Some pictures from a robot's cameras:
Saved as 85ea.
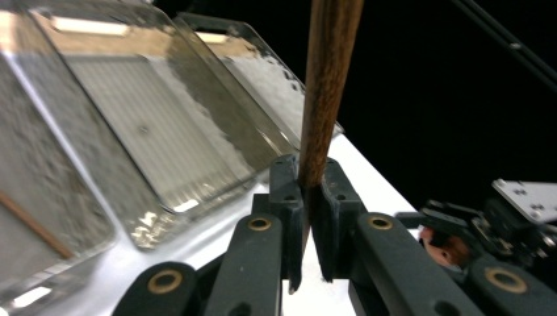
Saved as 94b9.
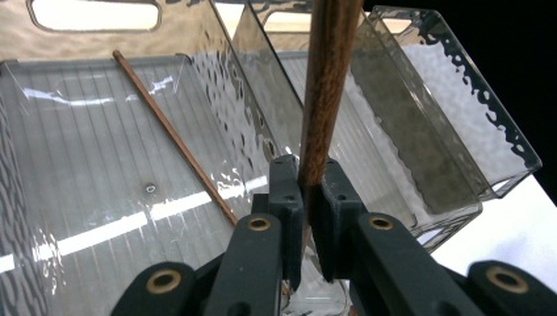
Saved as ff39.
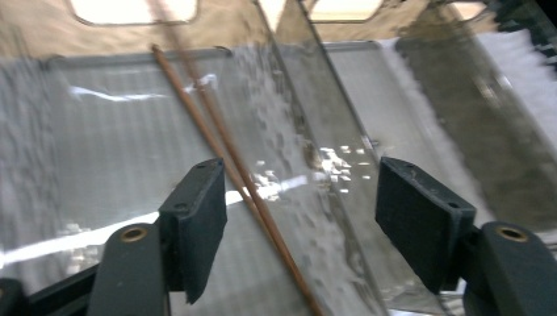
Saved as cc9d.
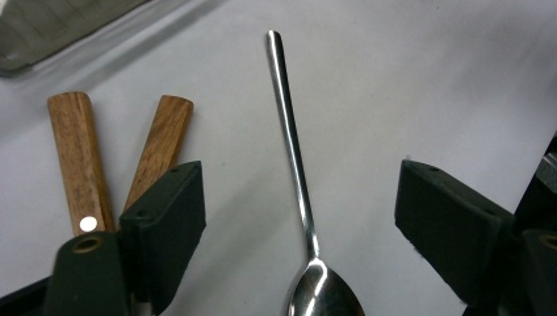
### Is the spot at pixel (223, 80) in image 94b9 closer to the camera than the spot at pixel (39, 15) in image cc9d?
No.

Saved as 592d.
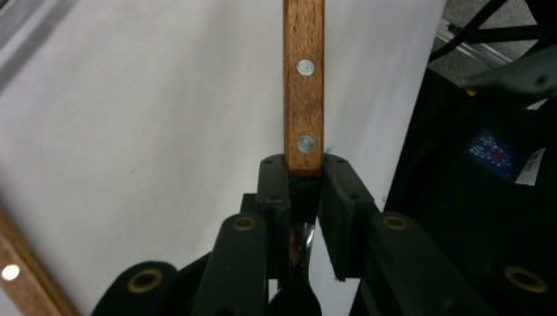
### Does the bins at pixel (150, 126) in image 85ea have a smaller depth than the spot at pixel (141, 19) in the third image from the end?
No.

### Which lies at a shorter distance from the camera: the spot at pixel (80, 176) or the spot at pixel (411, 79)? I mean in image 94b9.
The spot at pixel (80, 176).

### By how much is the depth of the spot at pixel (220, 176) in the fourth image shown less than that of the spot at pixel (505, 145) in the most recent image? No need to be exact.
82 millimeters.

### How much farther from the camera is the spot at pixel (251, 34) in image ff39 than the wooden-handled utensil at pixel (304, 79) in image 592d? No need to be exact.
138 millimeters.

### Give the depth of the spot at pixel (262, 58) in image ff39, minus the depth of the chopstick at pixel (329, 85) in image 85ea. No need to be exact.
152 millimeters.

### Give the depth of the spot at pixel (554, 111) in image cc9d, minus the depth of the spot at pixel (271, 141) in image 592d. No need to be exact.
31 millimeters.

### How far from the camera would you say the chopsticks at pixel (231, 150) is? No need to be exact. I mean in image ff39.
Approx. 234 millimeters.

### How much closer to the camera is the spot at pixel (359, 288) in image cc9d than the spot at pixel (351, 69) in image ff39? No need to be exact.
176 millimeters.

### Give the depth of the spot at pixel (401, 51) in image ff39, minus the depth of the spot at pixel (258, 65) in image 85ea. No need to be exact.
-178 millimeters.

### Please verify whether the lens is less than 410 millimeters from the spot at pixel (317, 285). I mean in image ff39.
Yes.

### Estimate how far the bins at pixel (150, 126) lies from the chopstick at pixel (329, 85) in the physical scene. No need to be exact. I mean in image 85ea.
Approx. 322 millimeters.

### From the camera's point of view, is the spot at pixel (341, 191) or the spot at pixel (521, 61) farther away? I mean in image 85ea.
The spot at pixel (521, 61).

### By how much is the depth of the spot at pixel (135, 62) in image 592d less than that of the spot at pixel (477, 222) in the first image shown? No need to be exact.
162 millimeters.

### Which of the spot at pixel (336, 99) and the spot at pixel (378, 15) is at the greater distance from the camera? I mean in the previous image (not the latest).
The spot at pixel (378, 15).

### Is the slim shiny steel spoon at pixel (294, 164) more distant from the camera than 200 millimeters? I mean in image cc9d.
No.

